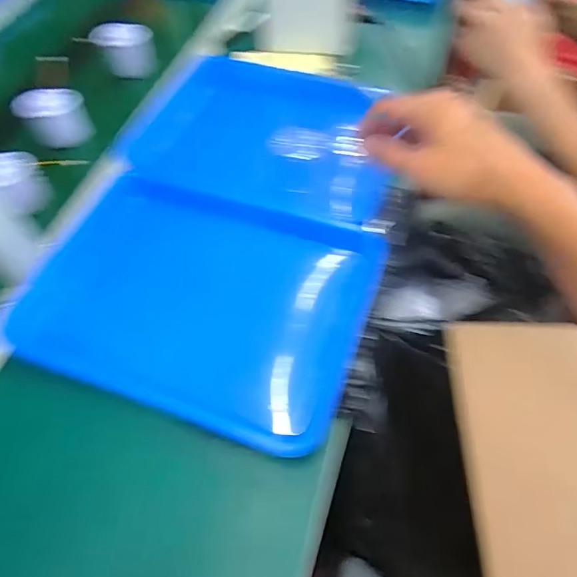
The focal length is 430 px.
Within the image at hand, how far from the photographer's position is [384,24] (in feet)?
2.248

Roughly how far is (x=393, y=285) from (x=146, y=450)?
0.358 metres

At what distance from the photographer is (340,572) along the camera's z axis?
566 millimetres

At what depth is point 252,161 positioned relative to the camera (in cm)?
54.4

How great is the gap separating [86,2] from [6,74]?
0.798 feet

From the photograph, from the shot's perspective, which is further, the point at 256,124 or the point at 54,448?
the point at 256,124

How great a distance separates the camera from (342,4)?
0.675m

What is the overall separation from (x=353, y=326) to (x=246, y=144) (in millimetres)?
278

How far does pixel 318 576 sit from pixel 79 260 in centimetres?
50.1

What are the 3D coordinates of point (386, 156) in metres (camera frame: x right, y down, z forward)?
(0.081, -0.108, 0.357)

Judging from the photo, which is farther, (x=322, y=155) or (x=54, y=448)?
(x=322, y=155)

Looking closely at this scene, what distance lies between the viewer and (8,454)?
42.2cm

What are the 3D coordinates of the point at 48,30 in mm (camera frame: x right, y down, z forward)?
(-490, -526, 885)

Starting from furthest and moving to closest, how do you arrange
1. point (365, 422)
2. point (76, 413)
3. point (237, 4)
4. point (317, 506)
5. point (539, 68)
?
point (237, 4), point (539, 68), point (76, 413), point (365, 422), point (317, 506)

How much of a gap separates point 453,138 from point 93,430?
1.429 feet

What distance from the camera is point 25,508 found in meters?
0.405

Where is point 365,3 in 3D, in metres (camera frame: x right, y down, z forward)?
(0.119, -0.440, 0.670)

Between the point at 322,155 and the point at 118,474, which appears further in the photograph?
the point at 322,155

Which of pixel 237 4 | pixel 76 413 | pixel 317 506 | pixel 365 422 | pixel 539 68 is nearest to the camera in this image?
pixel 317 506

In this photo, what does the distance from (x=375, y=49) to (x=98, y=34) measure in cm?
43.0

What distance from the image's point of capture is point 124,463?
0.440m

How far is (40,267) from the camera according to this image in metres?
0.467

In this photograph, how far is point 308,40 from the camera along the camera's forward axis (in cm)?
71.2
